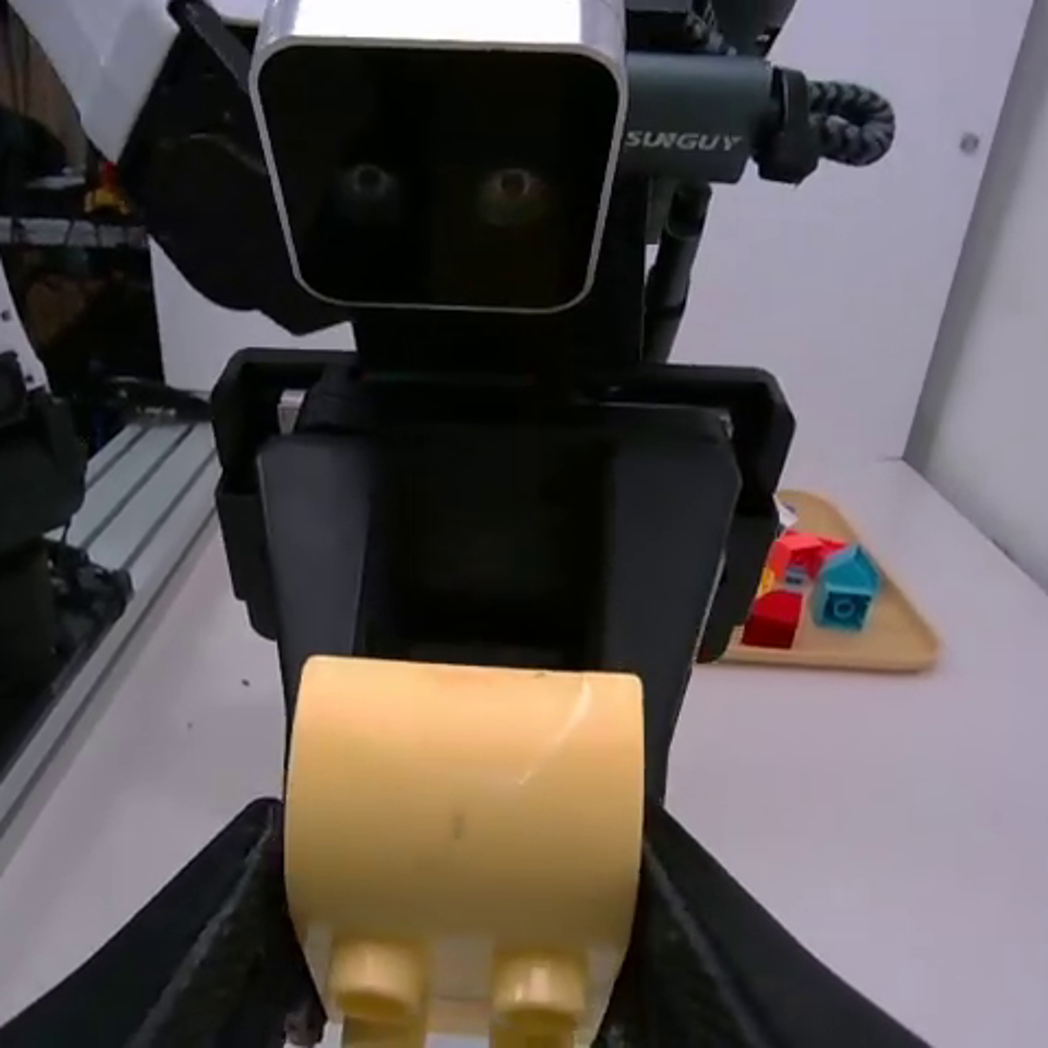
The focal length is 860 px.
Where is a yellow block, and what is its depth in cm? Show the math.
Pixel: (468, 789)
Endpoints: (284, 852), (640, 852)
Size in pixels = 640 - 284 = 356 px
Real size ≈ 3.1 cm
Distance from the camera = focal length × real size / size in pixels = 860 × 3.1 / 356 = 7.5 cm
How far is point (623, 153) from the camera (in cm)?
10.9
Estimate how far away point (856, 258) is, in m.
0.81
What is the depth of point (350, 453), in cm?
12.8
